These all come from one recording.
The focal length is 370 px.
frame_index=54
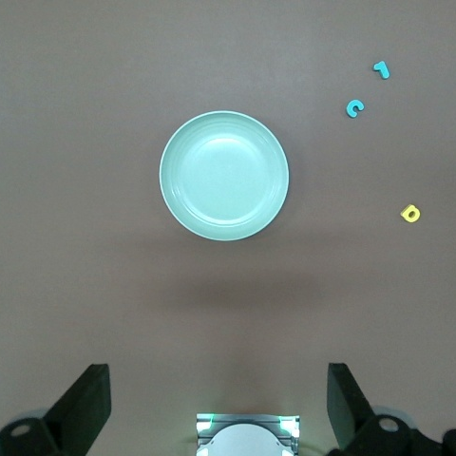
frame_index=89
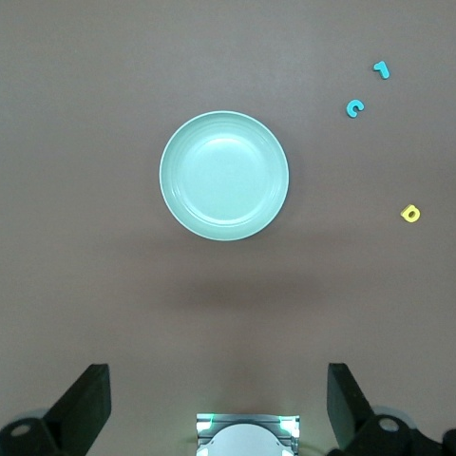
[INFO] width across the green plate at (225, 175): 7.8 in.
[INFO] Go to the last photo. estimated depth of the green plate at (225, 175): 22.8 in.
